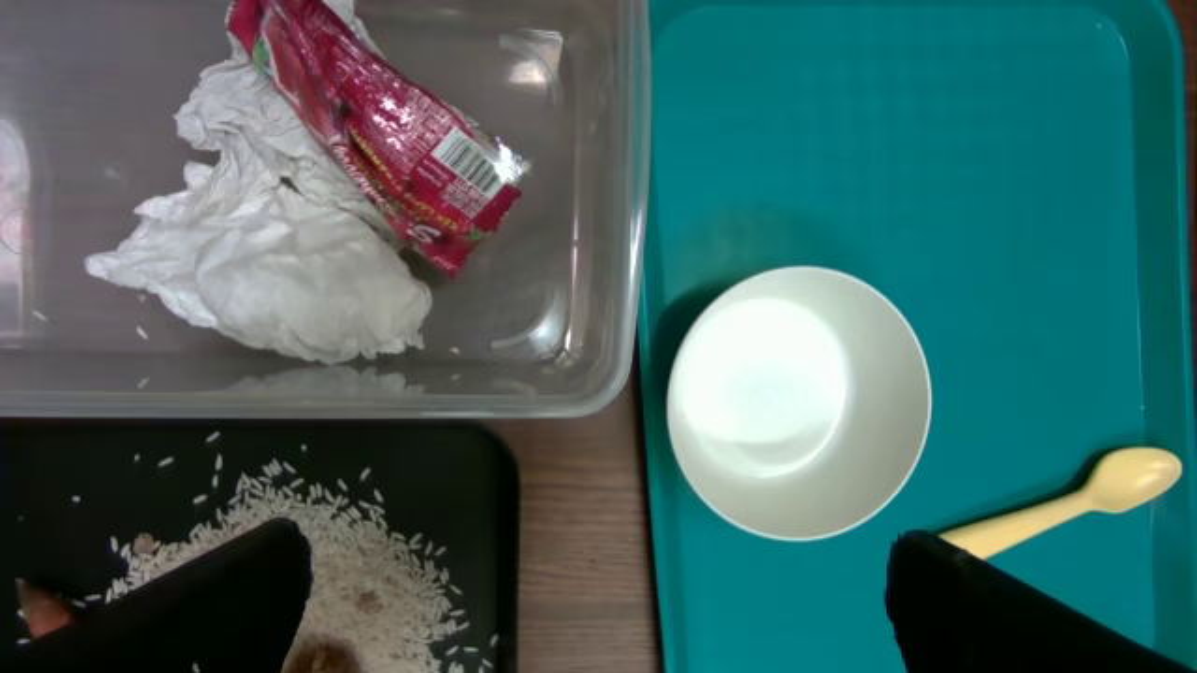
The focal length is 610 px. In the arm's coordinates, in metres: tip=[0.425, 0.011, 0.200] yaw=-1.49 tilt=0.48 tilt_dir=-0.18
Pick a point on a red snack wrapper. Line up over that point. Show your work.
Red snack wrapper: pixel (438, 174)
Where the gripper would land: (541, 412)
Gap right in the image ~ -0.047 m
Gap up in the image ~ 0.105 m
Image right, in the arm's axes = (cos(yaw), sin(yaw)) = (cos(-1.49), sin(-1.49)) = (0.081, -0.997)
Image up, in the arm's axes = (-sin(yaw), cos(yaw)) = (0.997, 0.081)
Move = gap right * image right + gap up * image up = -0.047 * (0.081, -0.997) + 0.105 * (0.997, 0.081) = (0.101, 0.055) m
Target = tip + move = (0.425, 0.011) + (0.101, 0.055) = (0.526, 0.066) m
Distance to move = sqrt(0.101**2 + 0.055**2) = 0.115 m
Lined up before the move (within 0.02 m)? 0.115 >= 0.02, so no
